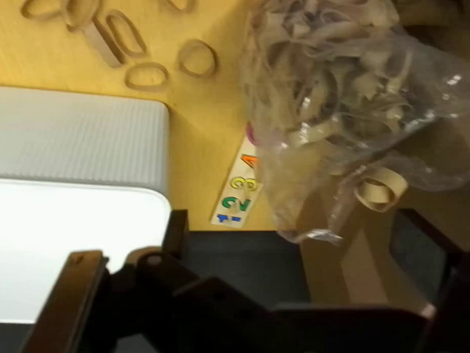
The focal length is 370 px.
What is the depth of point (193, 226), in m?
0.626
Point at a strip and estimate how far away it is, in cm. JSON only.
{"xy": [115, 16], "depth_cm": 38.0}
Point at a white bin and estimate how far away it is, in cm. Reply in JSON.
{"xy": [34, 165], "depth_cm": 34.5}
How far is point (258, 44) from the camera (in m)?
0.286
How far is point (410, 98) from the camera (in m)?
0.195
